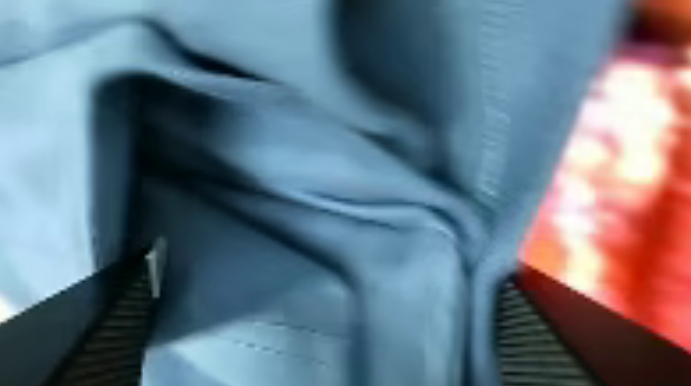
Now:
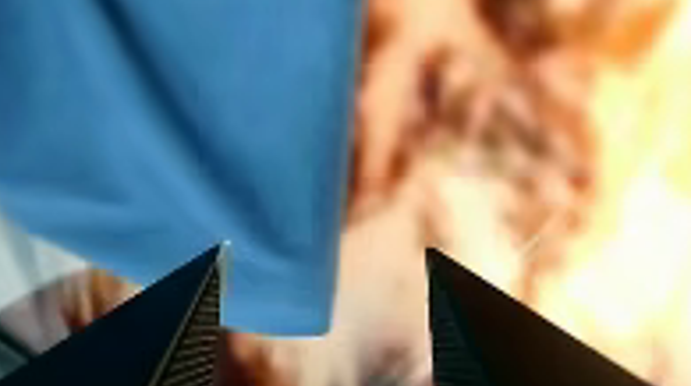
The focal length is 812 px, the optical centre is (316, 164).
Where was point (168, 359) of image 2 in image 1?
on the gripper
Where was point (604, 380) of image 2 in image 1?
on the gripper
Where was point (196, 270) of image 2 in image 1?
on the gripper
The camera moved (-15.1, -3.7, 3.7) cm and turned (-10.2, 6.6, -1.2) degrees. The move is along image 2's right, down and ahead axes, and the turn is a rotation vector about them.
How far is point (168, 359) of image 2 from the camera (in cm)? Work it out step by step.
Match in image 1: it moves with the camera, so can't triangulate
Estimated depth: about 14.9 cm
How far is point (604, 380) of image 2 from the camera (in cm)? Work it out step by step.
Match in image 1: it moves with the camera, so can't triangulate
Estimated depth: about 13.3 cm
